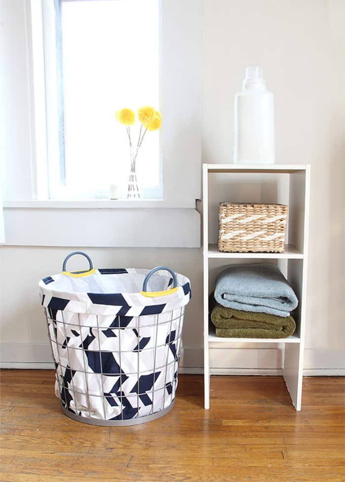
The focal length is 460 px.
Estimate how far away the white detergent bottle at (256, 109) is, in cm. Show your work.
Opposite edges: (254, 66), (253, 163)
Real span ~ 28.3 cm
Apparent span = sqrt((254 - 253)**2 + (163 - 66)**2) = 97 px
Distance = focal length * real span / apparent span = 460 * 28.3 / 97 = 134.2 cm
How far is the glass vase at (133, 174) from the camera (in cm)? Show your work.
Opposite edges: (133, 148), (133, 198)
Real span ~ 18.7 cm
Apparent span = 198 - 148 = 50 px
Distance = focal length * real span / apparent span = 460 * 18.7 / 50 = 172.0 cm
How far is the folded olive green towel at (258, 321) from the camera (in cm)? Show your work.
Opposite edges: (210, 319), (294, 332)
Real span ~ 25.8 cm
Apparent span = sqrt((294 - 210)**2 + (332 - 319)**2) = 85 px
Distance = focal length * real span / apparent span = 460 * 25.8 / 85 = 139.6 cm
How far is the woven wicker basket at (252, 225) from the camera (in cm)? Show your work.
Opposite edges: (218, 227), (286, 227)
Real span ~ 20.3 cm
Apparent span = 286 - 218 = 68 px
Distance = focal length * real span / apparent span = 460 * 20.3 / 68 = 137.3 cm
